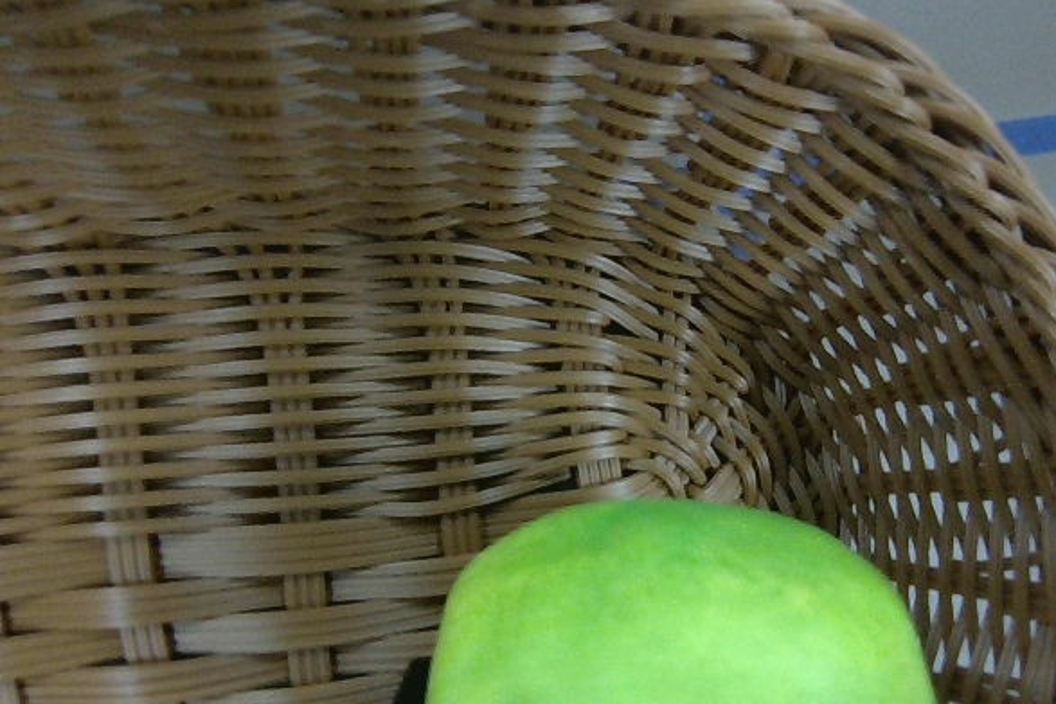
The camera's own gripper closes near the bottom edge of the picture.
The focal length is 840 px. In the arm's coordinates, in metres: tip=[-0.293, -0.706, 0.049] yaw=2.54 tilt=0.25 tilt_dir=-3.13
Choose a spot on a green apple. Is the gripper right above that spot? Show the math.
Green apple: at (644, 658)
Where the gripper would land: (600, 641)
Offset right in the picture: about -0.013 m, after correcting for the viewing angle (in raw pixels, the point is right of the landing spot)
Offset up in the picture: about 0.020 m, after correcting for the viewing angle (in raw pixels, the point is below the landing spot)
Picture right, in the arm's axes = (cos(yaw), sin(yaw)) = (cos(2.54), sin(2.54)) = (-0.824, 0.566)
Picture up, in the arm's axes = (-sin(yaw), cos(yaw)) = (-0.566, -0.824)
Move = offset right * picture right + offset up * picture up = -0.013 * (-0.824, 0.566) + 0.020 * (-0.566, -0.824) = (-0.001, -0.024) m
Goal = tip + move = (-0.293, -0.706) + (-0.001, -0.024) = (-0.294, -0.730) m
Length of the move = sqrt((-0.001)^2 + (-0.024)^2) = 0.024 m
Lined up (within 0.02 m)? 0.024 >= 0.02, so no
